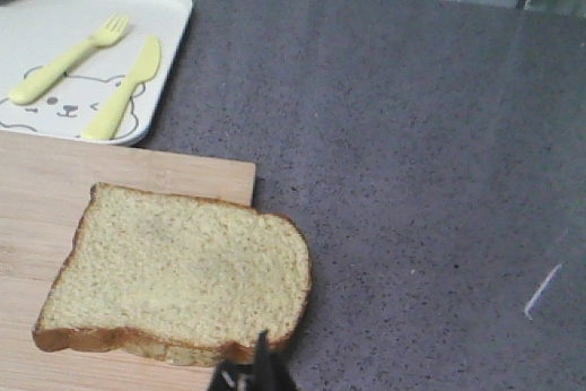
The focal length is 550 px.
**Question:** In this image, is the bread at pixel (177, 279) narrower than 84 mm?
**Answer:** no

